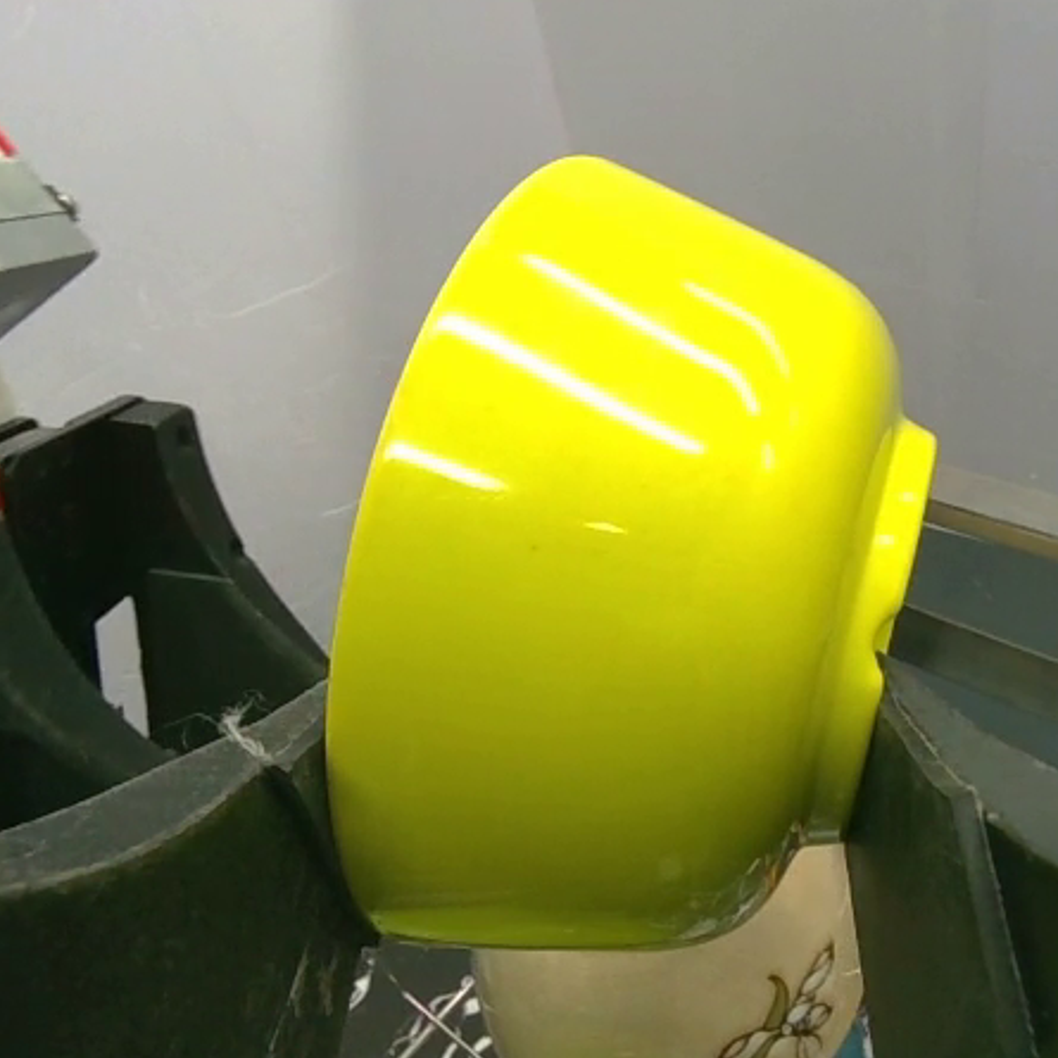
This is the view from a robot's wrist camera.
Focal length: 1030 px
From the image, the width of the lime-yellow bowl is estimated at 57 mm.
Lengthwise, the lime-yellow bowl comes in at around 87 mm.
In camera coordinates, the lime-yellow bowl has a depth of 99 mm.
